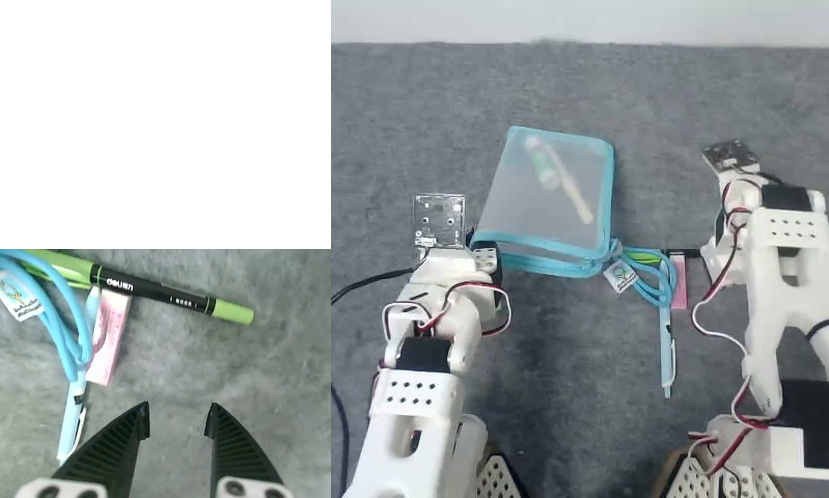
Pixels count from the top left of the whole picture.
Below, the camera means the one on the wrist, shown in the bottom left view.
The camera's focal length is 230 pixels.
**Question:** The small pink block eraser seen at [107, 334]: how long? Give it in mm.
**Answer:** 66 mm.

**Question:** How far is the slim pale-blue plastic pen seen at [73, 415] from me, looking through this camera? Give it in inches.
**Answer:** 7.5 in.

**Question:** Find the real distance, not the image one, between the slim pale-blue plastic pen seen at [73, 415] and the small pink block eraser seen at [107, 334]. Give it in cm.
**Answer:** 7.6 cm.

